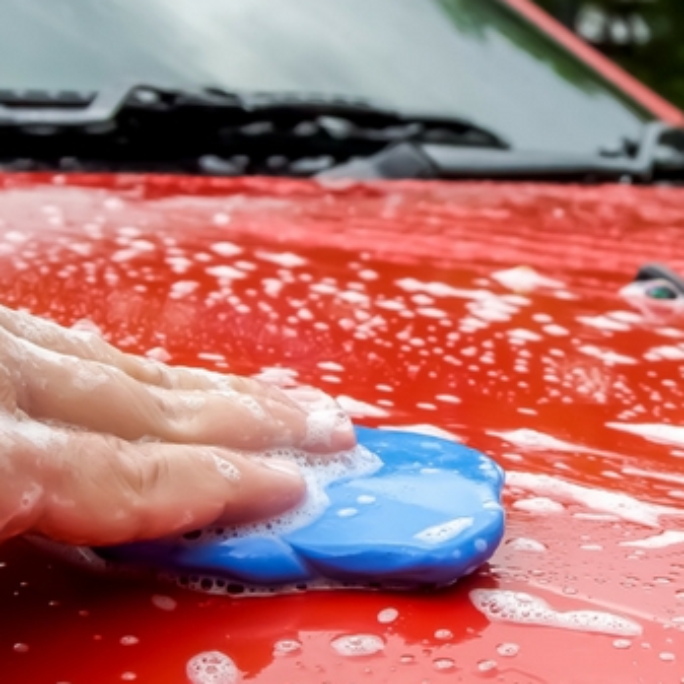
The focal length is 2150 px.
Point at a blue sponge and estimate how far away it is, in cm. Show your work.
Pixel: (358, 522)
Endpoints: (106, 559), (496, 494)
Apparent size = sqrt((496 - 106)^2 + (559 - 494)^2) = 395 px
Real size: about 9.5 cm
Depth = focal length * real size / apparent size = 2150 * 9.5 / 395 = 51.7 cm
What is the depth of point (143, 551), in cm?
51.7
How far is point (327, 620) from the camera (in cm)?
49.8
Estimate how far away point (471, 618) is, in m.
0.50
